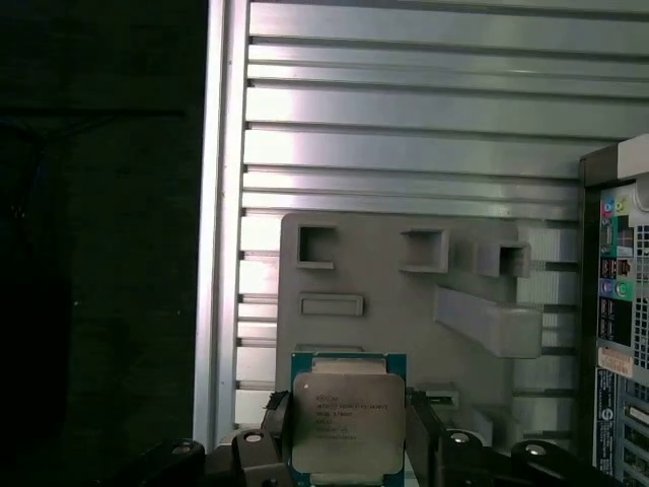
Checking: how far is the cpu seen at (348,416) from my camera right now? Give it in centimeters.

Looks like 15.1cm.

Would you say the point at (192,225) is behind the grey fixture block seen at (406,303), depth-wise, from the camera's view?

Yes.

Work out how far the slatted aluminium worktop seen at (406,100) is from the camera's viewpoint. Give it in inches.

14.6in from the camera.

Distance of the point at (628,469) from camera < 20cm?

No.

